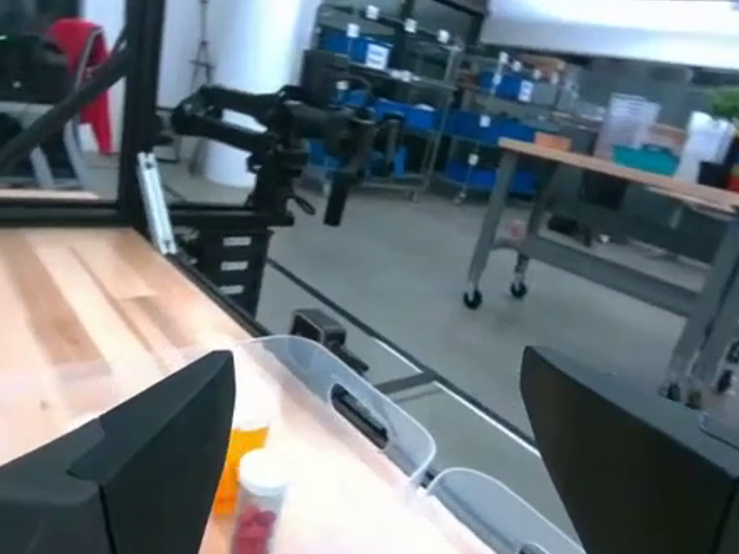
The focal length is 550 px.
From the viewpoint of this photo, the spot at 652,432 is 0.071 metres away.
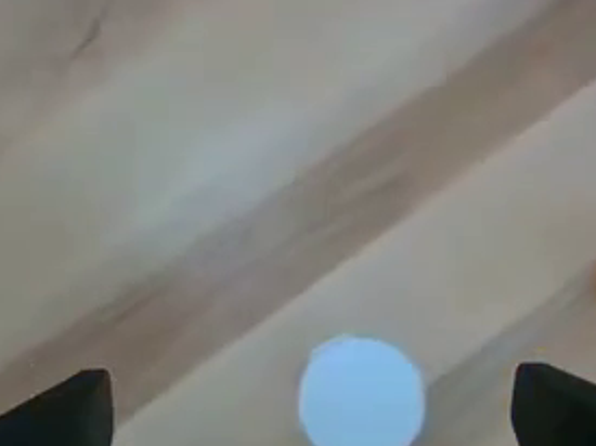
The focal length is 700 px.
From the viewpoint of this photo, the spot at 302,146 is 0.218 metres away.
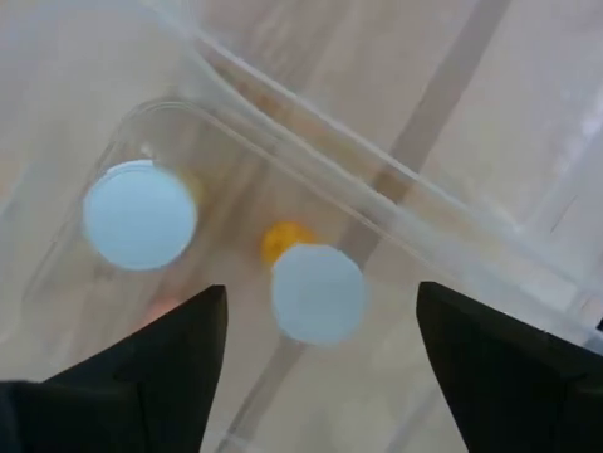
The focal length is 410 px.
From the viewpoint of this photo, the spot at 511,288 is 0.197 metres away.
